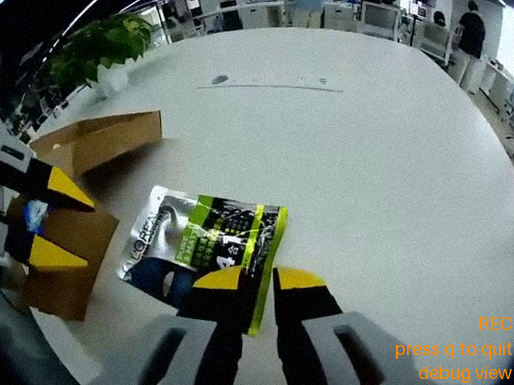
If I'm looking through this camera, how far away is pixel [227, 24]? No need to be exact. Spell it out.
Three hundred twenty-two centimetres.
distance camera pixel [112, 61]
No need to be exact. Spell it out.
Thirty-eight centimetres.
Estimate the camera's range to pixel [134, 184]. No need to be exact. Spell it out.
Twenty-four centimetres.
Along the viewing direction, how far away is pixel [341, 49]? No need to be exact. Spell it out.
Forty-three centimetres.
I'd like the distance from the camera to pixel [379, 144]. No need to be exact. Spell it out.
Twenty-two centimetres.
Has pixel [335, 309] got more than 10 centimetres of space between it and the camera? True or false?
False.
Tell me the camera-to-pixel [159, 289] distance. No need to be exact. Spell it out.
Sixteen centimetres.
